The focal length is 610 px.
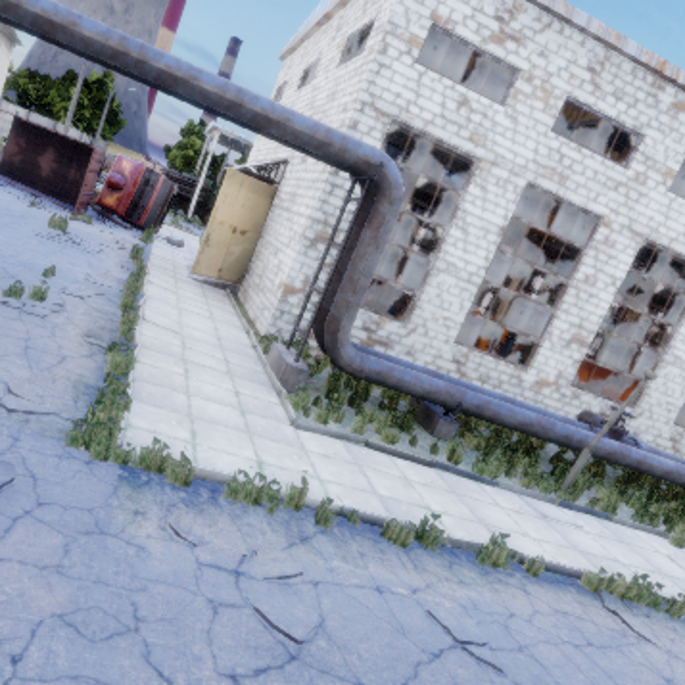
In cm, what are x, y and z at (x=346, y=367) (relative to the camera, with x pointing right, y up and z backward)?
(4, -55, -1352)

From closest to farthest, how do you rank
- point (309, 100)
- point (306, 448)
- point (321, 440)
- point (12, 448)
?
point (12, 448)
point (306, 448)
point (321, 440)
point (309, 100)

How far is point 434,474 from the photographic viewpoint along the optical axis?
11869mm

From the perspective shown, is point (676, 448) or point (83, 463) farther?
point (676, 448)

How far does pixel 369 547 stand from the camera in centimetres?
783

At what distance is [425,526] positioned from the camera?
8554 mm

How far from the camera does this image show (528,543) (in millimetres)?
10297

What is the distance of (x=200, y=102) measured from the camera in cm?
1148

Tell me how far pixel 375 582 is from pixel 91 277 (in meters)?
12.2

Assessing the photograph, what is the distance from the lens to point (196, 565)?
19.4 feet

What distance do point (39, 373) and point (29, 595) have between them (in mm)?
4829

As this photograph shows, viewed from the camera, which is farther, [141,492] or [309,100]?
[309,100]

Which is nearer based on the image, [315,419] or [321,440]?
[321,440]

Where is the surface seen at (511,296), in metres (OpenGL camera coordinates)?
(10.36, 2.87, -39.47)

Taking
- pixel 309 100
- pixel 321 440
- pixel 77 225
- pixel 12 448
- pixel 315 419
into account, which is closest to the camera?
pixel 12 448

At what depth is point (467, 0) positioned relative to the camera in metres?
16.5

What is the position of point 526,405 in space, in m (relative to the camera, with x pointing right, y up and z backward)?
(4.72, -1.65, -16.47)

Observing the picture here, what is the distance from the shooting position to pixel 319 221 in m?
17.0

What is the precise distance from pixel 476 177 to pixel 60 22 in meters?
11.6

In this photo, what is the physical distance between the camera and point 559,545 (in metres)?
10.9

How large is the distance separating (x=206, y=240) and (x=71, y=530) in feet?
54.0

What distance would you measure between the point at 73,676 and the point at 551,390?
61.1 ft

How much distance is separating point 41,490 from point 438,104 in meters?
14.8
